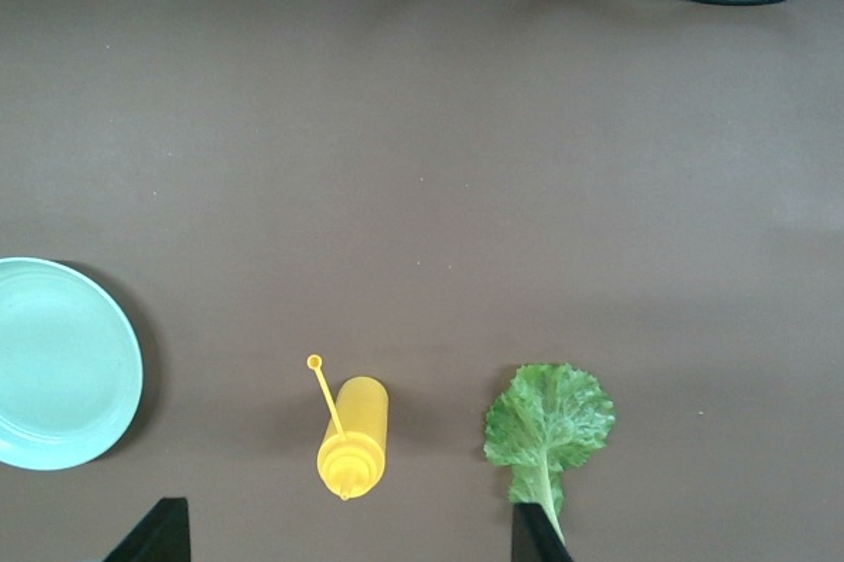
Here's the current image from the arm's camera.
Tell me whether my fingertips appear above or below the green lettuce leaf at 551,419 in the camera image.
Below
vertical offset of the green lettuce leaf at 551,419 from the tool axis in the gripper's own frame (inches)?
Down by 3 inches
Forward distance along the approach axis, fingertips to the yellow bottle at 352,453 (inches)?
Approximately 8 inches
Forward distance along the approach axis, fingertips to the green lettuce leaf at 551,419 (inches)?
Approximately 13 inches
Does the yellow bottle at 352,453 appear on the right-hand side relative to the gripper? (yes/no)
No
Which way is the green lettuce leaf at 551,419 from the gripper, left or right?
Right
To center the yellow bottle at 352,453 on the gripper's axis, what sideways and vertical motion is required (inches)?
Left by 1 inch, down by 2 inches
